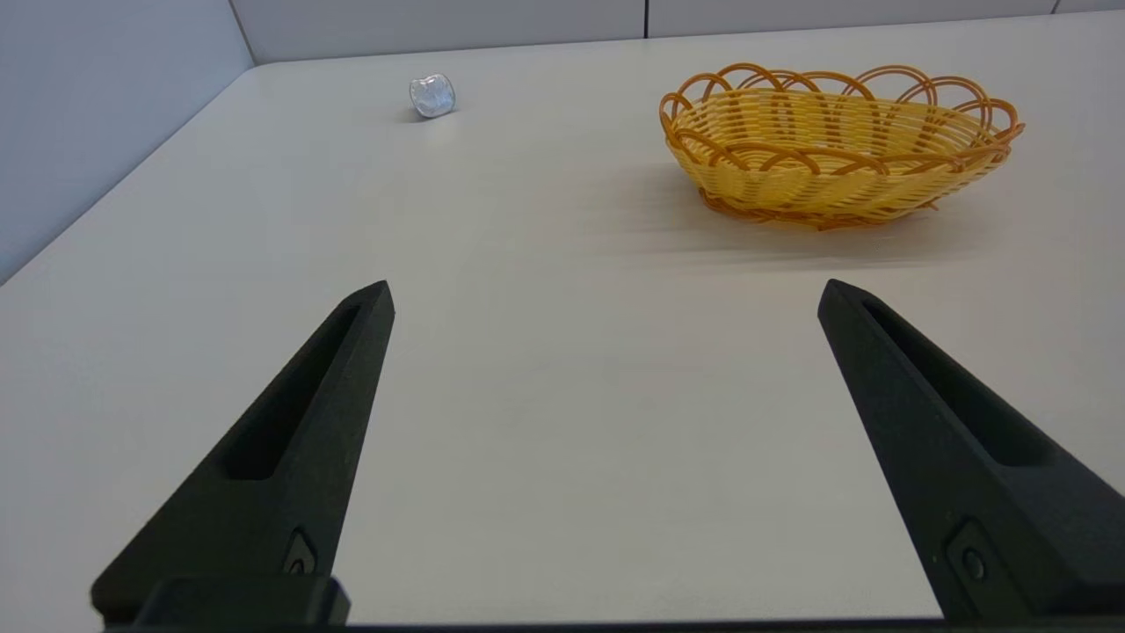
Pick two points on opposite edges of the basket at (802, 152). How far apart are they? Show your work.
Actual size ~ 16.8 cm
Opposite edges: (667, 145), (1010, 149)
Size in pixels = sqrt((1010 - 667)**2 + (149 - 145)**2) = 343 px
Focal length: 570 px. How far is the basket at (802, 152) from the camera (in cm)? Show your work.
Distance from the camera = focal length * actual size / size in pixels = 570 * 16.8 / 343 = 27.9 cm
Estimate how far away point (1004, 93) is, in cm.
43.5
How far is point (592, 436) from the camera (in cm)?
22.0
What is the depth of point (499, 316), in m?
0.275
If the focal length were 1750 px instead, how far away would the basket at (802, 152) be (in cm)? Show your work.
Distance from the camera = focal length * actual size / size in pixels = 1750 * 16.8 / 343 = 85.7 cm
